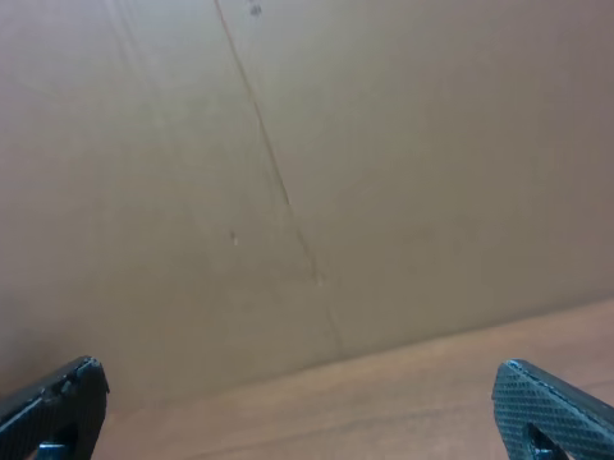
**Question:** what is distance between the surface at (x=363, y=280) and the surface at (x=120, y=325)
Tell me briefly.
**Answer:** The distance separating the surface at (x=363, y=280) and the surface at (x=120, y=325) is roughly 16.7 inches.

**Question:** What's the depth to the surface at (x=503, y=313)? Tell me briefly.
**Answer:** The z-distance from the camera to the surface at (x=503, y=313) is 24.8 inches.

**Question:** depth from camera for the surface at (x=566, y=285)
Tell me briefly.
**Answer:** The surface at (x=566, y=285) has a depth from the camera of 24.0 inches.

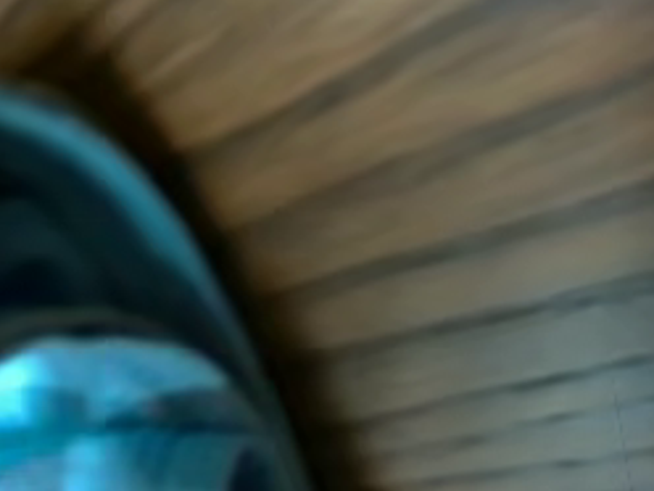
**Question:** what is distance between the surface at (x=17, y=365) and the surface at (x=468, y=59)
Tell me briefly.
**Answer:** The distance separating the surface at (x=17, y=365) and the surface at (x=468, y=59) is roughly 2.0 inches.

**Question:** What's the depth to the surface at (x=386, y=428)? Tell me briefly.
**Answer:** The z-distance from the camera to the surface at (x=386, y=428) is 3.6 inches.

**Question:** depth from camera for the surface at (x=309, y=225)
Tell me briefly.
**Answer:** The surface at (x=309, y=225) has a depth from the camera of 3.2 inches.

